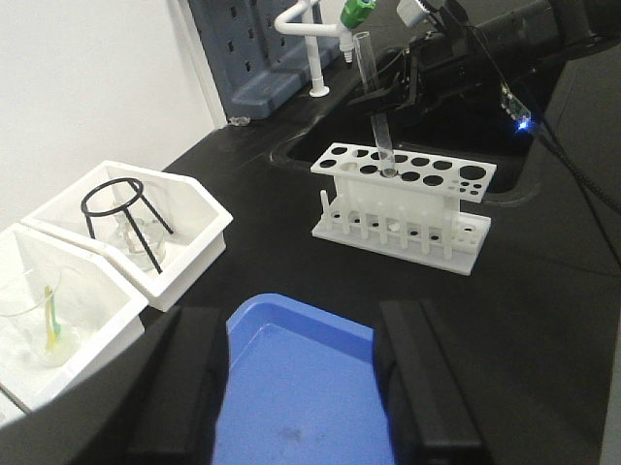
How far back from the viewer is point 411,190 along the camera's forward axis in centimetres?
56.9

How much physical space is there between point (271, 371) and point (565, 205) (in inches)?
17.12

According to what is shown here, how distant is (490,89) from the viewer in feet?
1.46

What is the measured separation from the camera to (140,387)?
0.09 m

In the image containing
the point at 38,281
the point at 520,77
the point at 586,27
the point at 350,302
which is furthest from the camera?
the point at 38,281

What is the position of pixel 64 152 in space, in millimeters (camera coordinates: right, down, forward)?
(-364, -93, 740)

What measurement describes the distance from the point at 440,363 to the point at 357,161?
0.54 meters

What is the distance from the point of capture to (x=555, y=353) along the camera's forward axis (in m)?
0.47

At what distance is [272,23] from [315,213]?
53.6 centimetres

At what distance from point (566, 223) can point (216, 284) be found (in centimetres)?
45.5

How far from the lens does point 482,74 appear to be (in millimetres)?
431

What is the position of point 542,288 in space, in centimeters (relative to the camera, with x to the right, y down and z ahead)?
(27.1, 8.4, 53.5)

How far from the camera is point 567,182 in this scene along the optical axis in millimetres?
661

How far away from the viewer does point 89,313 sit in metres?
0.60

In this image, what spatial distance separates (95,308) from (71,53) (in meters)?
0.39

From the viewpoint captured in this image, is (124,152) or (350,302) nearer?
(350,302)

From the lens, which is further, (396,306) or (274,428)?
(274,428)

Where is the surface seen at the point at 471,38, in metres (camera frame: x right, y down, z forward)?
(0.151, -0.155, 0.422)

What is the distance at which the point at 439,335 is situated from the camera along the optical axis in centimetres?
10.6

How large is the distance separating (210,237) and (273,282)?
0.10m

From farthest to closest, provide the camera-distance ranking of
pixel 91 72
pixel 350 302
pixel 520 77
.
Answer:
1. pixel 91 72
2. pixel 350 302
3. pixel 520 77

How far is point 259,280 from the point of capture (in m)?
0.63

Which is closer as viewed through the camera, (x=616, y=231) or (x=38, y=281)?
(x=616, y=231)
